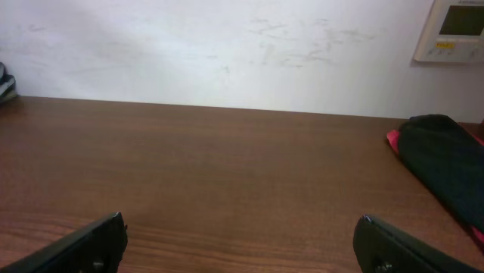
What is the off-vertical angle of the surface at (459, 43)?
1 deg
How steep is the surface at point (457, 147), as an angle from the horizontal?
6 deg
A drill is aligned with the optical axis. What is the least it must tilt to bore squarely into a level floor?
60 deg
